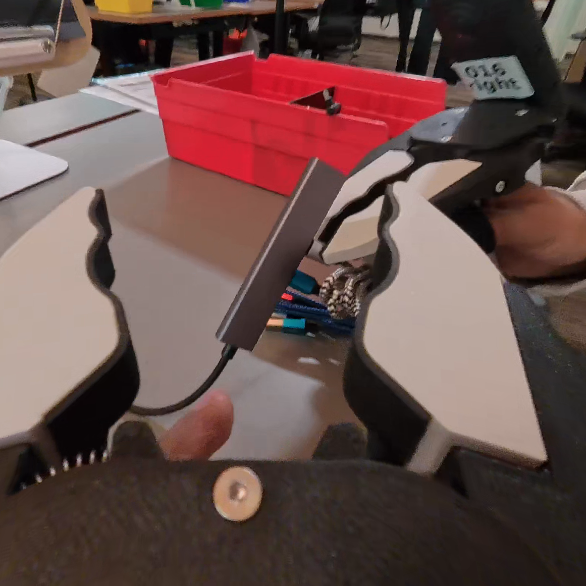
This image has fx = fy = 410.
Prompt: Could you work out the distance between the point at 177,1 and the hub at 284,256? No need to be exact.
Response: The distance is about 315 cm.

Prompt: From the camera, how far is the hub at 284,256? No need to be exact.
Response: Looks like 20 cm.

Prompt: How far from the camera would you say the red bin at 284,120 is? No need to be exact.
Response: I'd estimate 36 cm.

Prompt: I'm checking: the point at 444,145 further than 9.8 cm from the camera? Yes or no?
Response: Yes

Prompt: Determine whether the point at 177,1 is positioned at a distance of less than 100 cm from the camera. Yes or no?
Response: No

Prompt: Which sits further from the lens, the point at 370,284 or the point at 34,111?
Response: The point at 34,111 is the farther one.

